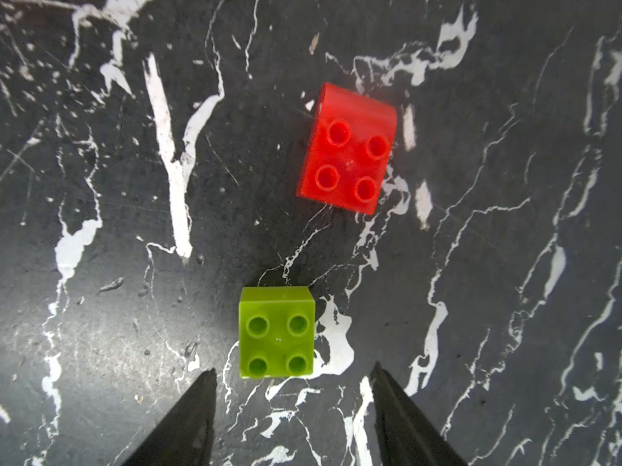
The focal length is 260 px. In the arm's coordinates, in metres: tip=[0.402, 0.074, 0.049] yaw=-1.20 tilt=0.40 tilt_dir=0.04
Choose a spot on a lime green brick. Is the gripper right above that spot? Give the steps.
Lime green brick: at (277, 309)
Spot straight below the gripper: (294, 365)
Gap right in the image ≈ -0.007 m
Gap up in the image ≈ 0.022 m
Image right, in the arm's axes = (cos(yaw), sin(yaw)) = (cos(-1.20), sin(-1.20)) = (0.362, -0.932)
Image up, in the arm's axes = (-sin(yaw), cos(yaw)) = (0.932, 0.362)
Move = gap right × image right + gap up × image up = -0.007 × (0.362, -0.932) + 0.022 × (0.932, 0.362) = (0.018, 0.014) m
New position = tip + move = (0.402, 0.074) + (0.018, 0.014) = (0.420, 0.088) m
Distance to move = √(0.018² + 0.014²) = 0.023 m
Lined up (within 0.02 m)? 0.023 ≥ 0.02, so no
